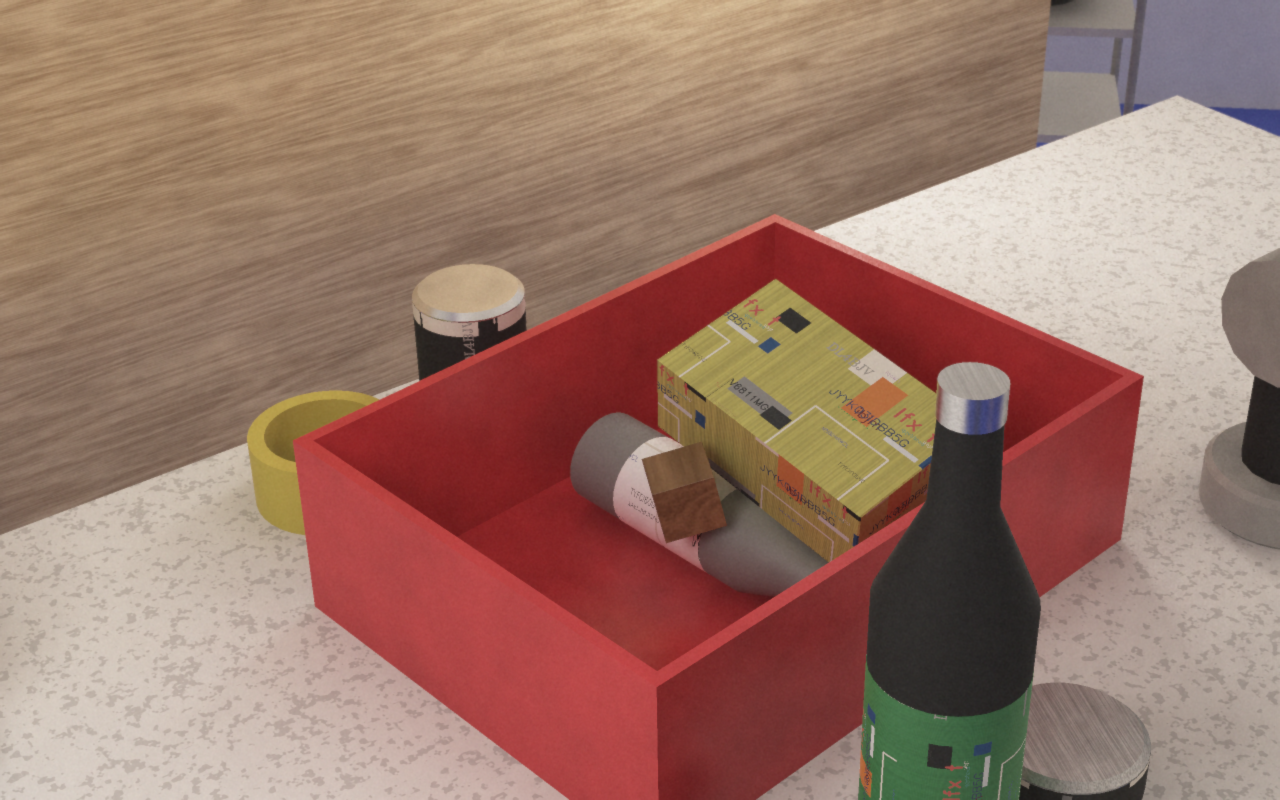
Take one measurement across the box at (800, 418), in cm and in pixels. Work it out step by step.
Actual size ≈ 11.5 cm
Edge pixels: (741, 492), (862, 341)
Size in pixels = sqrt((862 - 741)^2 + (492 - 341)^2) = 193 px
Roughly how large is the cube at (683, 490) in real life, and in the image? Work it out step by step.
Actual size ≈ 5.1 cm
Edge pixels: (672, 450), (696, 534)
Size in pixels = sqrt((696 - 672)^2 + (534 - 450)^2) = 87 px
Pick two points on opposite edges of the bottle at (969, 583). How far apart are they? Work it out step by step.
Actual size ≈ 7.0 cm
Edge pixels: (875, 578), (1035, 588)
Size in pixels = sqrt((1035 - 875)^2 + (588 - 578)^2) = 160 px
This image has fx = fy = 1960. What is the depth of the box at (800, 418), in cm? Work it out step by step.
Distance = focal length * actual size / size in pixels = 1960 * 11.5 / 193 = 116.8 cm
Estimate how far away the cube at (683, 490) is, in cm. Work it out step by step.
Distance = focal length * actual size / size in pixels = 1960 * 5.1 / 87 = 114.9 cm
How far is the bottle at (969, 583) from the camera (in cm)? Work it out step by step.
Distance = focal length * actual size / size in pixels = 1960 * 7.0 / 160 = 85.8 cm
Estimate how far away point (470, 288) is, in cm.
128.7
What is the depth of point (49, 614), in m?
1.181
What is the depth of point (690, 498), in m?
1.126
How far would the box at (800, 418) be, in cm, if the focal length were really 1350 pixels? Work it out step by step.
Distance = focal length * actual size / size in pixels = 1350 * 11.5 / 193 = 80.4 cm
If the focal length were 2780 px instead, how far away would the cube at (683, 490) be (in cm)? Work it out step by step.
Distance = focal length * actual size / size in pixels = 2780 * 5.1 / 87 = 163.0 cm
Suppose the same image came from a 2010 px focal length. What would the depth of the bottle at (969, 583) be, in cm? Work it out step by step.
Distance = focal length * actual size / size in pixels = 2010 * 7.0 / 160 = 87.9 cm
